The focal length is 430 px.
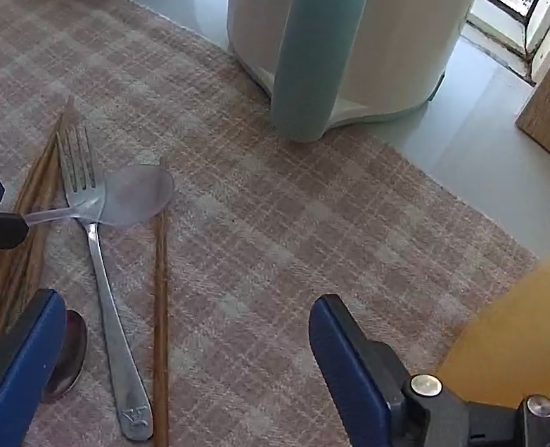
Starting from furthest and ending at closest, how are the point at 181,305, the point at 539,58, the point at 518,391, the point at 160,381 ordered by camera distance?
the point at 539,58
the point at 181,305
the point at 160,381
the point at 518,391

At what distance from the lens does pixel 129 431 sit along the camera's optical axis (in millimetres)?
179

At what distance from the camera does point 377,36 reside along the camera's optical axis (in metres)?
0.212

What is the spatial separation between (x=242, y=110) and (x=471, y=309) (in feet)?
0.634

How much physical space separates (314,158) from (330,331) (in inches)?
6.95

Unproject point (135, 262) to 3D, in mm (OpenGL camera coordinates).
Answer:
(-73, -21, -221)

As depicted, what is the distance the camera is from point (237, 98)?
284 mm

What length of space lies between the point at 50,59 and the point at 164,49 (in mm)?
90

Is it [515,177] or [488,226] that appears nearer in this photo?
[488,226]

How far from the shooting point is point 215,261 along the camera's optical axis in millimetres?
229

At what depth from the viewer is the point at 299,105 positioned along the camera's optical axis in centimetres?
21.2

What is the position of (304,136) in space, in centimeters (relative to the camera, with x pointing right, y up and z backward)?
(1.7, 4.8, -23.6)

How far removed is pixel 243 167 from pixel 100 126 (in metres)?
0.097

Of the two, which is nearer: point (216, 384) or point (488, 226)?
point (216, 384)

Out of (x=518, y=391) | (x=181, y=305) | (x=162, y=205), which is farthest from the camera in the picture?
(x=162, y=205)

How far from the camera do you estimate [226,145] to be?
264mm

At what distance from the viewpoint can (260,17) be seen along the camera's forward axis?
0.237 m

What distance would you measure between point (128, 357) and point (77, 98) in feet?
0.587

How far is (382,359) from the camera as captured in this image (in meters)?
0.092

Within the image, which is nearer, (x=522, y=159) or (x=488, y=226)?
(x=488, y=226)

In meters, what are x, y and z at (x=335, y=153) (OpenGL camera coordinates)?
(0.039, 0.043, -0.273)

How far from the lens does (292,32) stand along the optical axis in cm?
18.1

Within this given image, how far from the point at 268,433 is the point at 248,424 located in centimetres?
1.1
